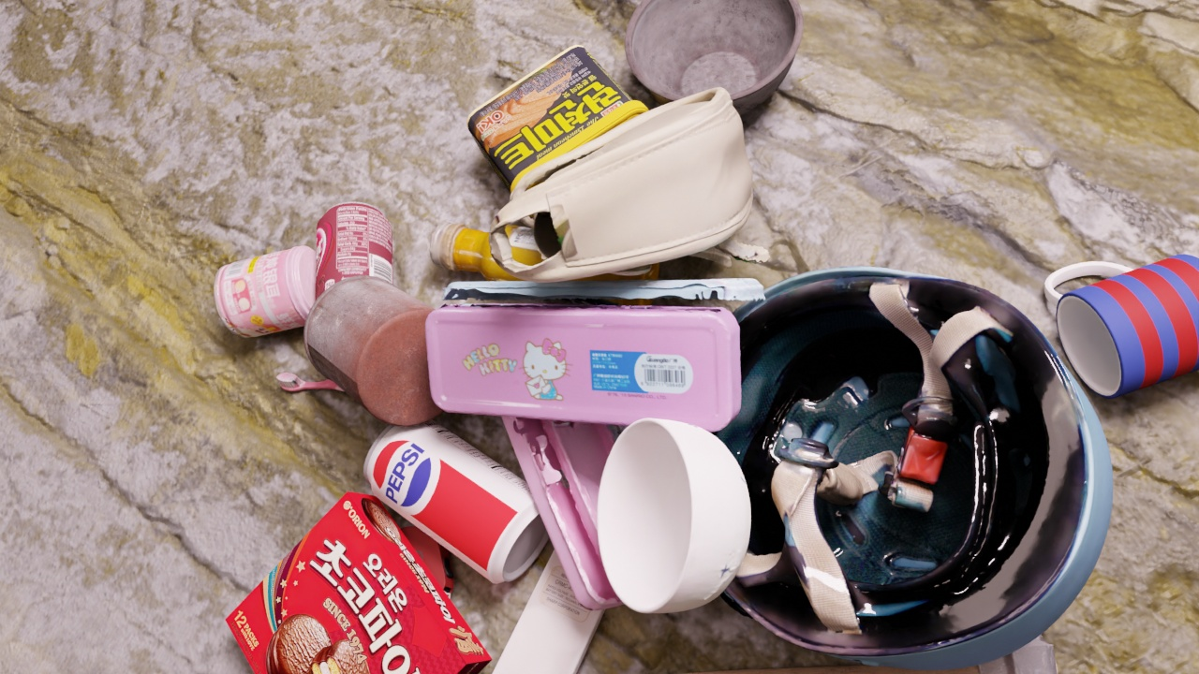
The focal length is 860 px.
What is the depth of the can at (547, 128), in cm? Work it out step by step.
Edge pixels: (483, 155), (610, 78)
Real span ≈ 12.6 cm
Span in the image = sqrt((610 - 483)^2 + (155 - 78)^2) = 149 px
Depth = focal length * real span / span in the image = 860 * 12.6 / 149 = 72.7 cm
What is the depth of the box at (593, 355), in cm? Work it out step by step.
Edge pixels: (428, 355), (741, 355)
Real span ≈ 20.7 cm
Span in the image = 741 - 428 = 313 px
Depth = focal length * real span / span in the image = 860 * 20.7 / 313 = 56.9 cm
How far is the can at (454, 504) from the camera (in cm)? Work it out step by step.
Edge pixels: (378, 436), (539, 555)
Real span ≈ 14.5 cm
Span in the image = sqrt((539 - 378)^2 + (555 - 436)^2) = 200 px
Depth = focal length * real span / span in the image = 860 * 14.5 / 200 = 62.4 cm
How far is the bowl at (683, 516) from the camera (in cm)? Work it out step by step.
Edge pixels: (674, 420), (674, 612)
Real span ≈ 10.7 cm
Span in the image = 612 - 420 = 192 px
Depth = focal length * real span / span in the image = 860 * 10.7 / 192 = 47.9 cm
